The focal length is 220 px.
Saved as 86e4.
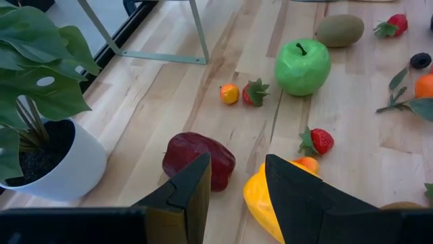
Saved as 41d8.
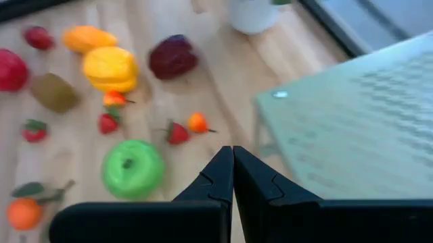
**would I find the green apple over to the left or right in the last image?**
Left.

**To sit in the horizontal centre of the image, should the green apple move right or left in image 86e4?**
Left.

